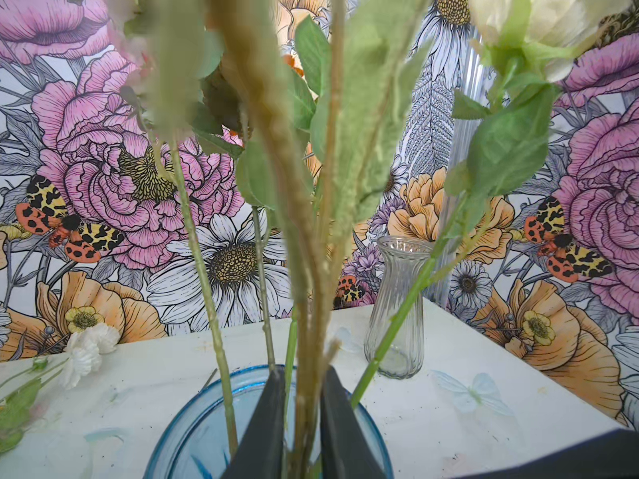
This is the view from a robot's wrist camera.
Between the spot at pixel (507, 316) and the spot at pixel (438, 294), what's closest to the camera?
spot at pixel (507, 316)
At what distance from the camera does the spot at pixel (14, 418) appear? Answer in metres. Digits only.
0.317
Would you say the spot at pixel (153, 428) lies more than 0.7 m from where the camera is?
No.
